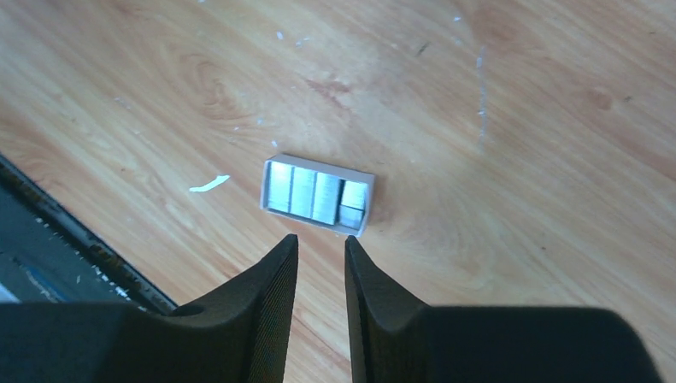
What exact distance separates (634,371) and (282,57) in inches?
7.12

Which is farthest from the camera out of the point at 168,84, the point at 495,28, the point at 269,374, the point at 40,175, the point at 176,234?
the point at 40,175

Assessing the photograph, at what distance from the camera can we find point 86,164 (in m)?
0.264

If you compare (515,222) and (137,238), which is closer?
(515,222)

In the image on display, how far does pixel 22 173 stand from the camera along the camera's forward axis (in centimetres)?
29.8

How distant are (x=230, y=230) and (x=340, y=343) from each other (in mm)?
99

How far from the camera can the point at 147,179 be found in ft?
0.805

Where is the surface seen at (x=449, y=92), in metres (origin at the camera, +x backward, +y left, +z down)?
(-0.160, -0.049, -0.043)

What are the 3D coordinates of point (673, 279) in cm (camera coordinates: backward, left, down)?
(-15.1, -13.9, 3.7)

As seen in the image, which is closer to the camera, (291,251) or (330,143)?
(291,251)

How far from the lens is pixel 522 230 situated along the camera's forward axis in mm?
167

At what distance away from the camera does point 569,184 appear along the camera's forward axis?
6.06 inches

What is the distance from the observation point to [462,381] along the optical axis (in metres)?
0.029

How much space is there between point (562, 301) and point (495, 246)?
0.129 ft

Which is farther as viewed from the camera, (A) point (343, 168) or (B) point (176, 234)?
(B) point (176, 234)

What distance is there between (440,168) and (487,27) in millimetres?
61

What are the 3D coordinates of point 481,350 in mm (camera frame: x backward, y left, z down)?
(-31, -12, 14)

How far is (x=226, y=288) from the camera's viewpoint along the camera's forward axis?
9.0 centimetres

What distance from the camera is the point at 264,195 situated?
7.71 inches

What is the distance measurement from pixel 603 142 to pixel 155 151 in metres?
0.239

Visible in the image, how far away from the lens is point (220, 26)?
0.190m

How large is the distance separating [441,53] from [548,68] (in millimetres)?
42

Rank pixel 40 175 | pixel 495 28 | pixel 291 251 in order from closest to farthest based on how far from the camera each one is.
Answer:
1. pixel 291 251
2. pixel 495 28
3. pixel 40 175
